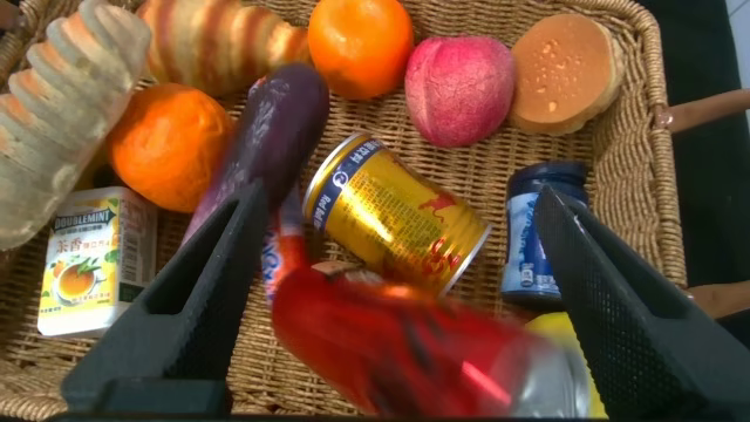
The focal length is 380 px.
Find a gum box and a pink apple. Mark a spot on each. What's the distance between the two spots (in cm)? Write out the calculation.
Gum box: at (81, 264), depth ≈ 20.3 cm
Pink apple: at (461, 87), depth ≈ 22.3 cm
Difference across the image ≈ 23.3 cm
Depth difference = 22.3 - 20.3 = 2.0 cm
Straight-line distance = sqrt(difference across the image^2 + depth difference^2) = sqrt(23.3^2 + 2.0^2) = 23.4 cm
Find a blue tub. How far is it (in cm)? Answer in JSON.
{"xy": [524, 239], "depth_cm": 21.9}
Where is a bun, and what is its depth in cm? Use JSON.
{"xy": [567, 72], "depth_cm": 24.1}
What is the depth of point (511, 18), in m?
0.282
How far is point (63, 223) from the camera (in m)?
0.211
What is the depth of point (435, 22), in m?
0.290
